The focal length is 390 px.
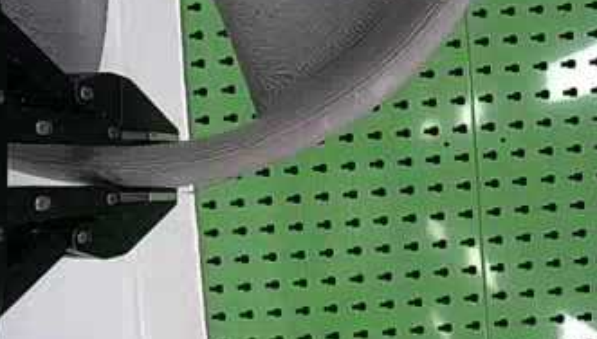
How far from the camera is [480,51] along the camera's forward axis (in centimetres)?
65.0

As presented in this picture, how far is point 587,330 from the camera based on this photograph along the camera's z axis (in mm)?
637

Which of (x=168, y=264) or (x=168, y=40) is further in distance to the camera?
(x=168, y=40)

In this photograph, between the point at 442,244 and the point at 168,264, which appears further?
the point at 442,244

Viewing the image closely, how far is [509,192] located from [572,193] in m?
0.112

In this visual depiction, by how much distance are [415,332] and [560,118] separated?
0.454 meters

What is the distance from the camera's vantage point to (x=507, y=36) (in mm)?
649

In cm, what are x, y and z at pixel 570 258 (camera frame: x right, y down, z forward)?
(47.8, 15.7, 63.9)

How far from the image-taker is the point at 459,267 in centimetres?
66.0

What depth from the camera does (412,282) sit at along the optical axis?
0.669m

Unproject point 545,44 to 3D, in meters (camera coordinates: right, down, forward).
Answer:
(0.432, -0.220, 0.638)

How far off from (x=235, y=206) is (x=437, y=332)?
0.419 meters

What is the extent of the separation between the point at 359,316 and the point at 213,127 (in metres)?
0.421

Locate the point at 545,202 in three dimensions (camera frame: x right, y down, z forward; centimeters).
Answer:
(43.2, 5.9, 64.2)

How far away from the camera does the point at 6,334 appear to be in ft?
1.039

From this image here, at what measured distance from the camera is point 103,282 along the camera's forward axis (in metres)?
0.436

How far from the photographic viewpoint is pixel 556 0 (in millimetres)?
634

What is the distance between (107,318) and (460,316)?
0.547 metres

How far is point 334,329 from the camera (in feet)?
2.244

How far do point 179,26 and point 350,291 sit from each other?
0.552m
